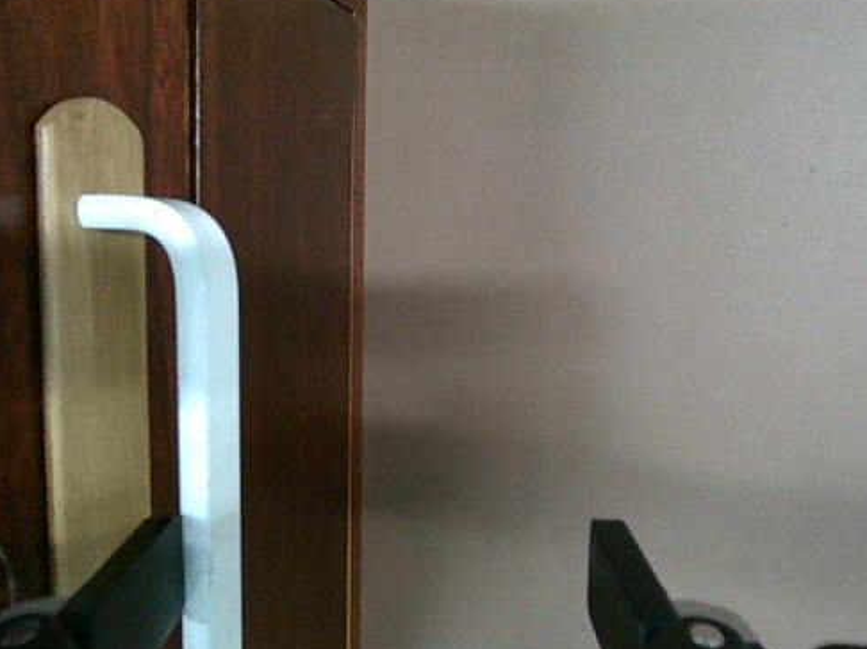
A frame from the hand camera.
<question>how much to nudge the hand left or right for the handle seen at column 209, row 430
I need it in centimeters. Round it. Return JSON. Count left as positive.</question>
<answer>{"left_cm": 3}</answer>
